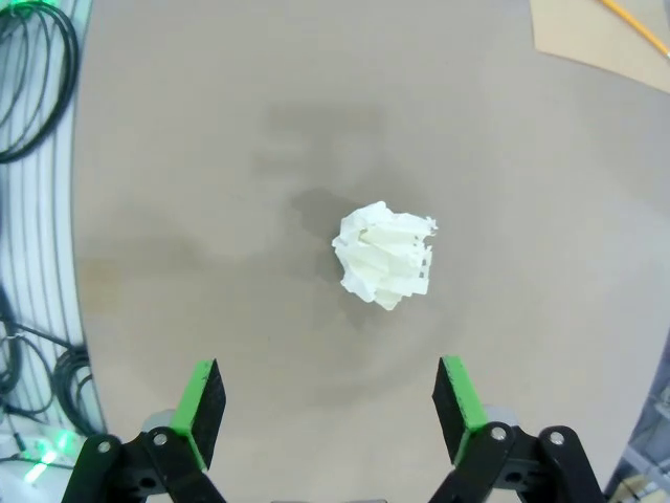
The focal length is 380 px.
The point at column 335, row 105 and the paper ball at column 384, row 253 sit about 105 millimeters from each other.
Judging by eye, the paper ball at column 384, row 253 is 238 millimeters from the camera.
Going straight from the point at column 165, row 152 to the point at column 573, row 232 covers 323 millimeters.
Measured from the camera, the point at column 249, row 101 is 238 millimeters away.
The direct distance between the point at column 149, row 182 and the point at column 554, row 260 works out to 319 millimeters.
The z-distance from the camera to the point at column 554, row 260 is 279 millimeters.
Looking through the camera, the point at column 165, row 152 is about 241 millimeters away.
